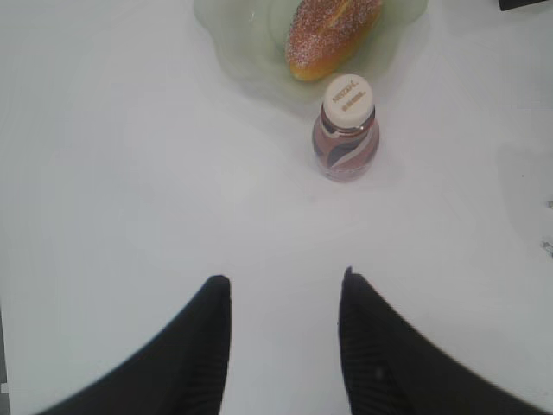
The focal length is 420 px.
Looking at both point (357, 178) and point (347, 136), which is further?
point (357, 178)

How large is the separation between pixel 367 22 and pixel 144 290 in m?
0.343

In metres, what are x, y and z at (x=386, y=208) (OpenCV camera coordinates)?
(0.107, 0.015, 0.416)

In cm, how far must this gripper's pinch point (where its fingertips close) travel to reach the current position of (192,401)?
4.9

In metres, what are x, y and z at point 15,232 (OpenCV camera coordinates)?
(-0.287, 0.043, 0.471)

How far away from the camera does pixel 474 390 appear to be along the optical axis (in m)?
0.068

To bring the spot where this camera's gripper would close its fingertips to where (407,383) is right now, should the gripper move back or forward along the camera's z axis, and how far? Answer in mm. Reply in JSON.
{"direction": "back", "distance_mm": 51}

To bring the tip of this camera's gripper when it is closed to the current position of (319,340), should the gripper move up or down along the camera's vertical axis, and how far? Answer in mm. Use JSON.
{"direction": "down", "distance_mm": 109}

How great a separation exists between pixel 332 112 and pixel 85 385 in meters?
0.378

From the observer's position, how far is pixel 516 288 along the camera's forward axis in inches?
15.37

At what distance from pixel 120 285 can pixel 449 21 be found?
1.418 ft

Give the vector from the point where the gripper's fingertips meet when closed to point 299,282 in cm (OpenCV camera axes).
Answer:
(2.0, 5.6, 29.8)

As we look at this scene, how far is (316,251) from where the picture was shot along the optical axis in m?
0.420

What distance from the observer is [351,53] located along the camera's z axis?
408 millimetres

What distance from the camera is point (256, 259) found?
428 millimetres

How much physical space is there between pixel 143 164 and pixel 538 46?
415mm

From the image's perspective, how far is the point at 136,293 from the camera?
44.2 cm

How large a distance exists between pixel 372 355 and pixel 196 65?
0.429 m

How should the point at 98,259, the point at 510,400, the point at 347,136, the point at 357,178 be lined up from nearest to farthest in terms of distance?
the point at 510,400 < the point at 347,136 < the point at 357,178 < the point at 98,259

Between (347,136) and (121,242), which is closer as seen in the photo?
(347,136)

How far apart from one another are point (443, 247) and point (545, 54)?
212 mm

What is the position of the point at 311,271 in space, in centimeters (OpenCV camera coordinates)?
(3.4, 7.8, 41.8)

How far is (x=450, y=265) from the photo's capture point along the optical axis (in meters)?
0.401

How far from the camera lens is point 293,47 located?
403mm

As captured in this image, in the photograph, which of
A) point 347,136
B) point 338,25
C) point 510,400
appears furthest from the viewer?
point 338,25

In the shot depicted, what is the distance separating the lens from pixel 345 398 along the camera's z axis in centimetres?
39.9

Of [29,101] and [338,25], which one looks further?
[29,101]
